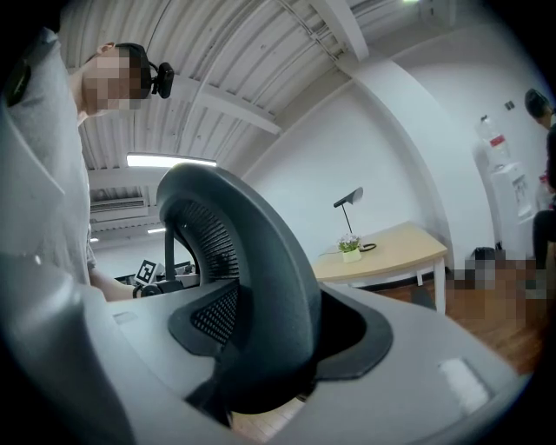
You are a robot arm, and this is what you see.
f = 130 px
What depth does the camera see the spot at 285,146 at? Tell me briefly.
About 1.94 m.
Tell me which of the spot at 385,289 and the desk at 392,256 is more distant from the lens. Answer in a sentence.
The spot at 385,289 sits farther back.
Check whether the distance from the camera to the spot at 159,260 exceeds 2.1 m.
Yes.
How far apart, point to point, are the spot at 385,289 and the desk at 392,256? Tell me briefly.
About 1.13 m apart.
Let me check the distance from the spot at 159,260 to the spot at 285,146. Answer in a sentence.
It's about 4.93 m.
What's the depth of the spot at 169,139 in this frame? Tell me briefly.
Maybe 1.44 m.
